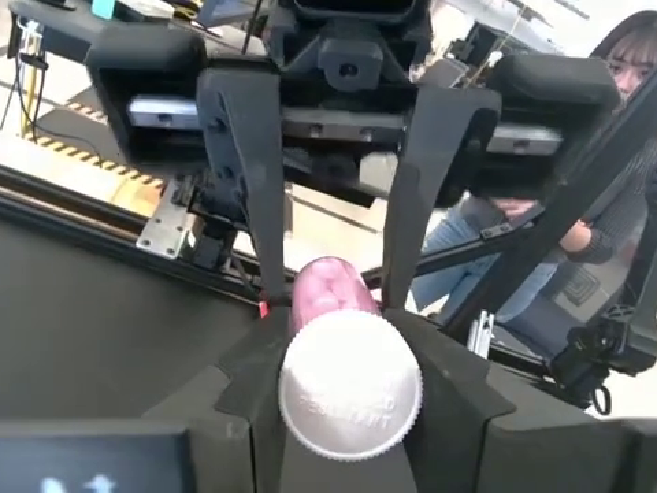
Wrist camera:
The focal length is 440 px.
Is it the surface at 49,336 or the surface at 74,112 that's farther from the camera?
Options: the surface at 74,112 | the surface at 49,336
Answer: the surface at 74,112
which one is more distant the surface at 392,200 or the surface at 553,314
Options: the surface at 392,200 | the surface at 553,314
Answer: the surface at 553,314
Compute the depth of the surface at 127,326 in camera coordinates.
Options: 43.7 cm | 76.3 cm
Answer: 43.7 cm
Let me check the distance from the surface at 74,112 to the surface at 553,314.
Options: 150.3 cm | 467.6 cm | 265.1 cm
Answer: 265.1 cm
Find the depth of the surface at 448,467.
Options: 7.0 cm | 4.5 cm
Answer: 7.0 cm
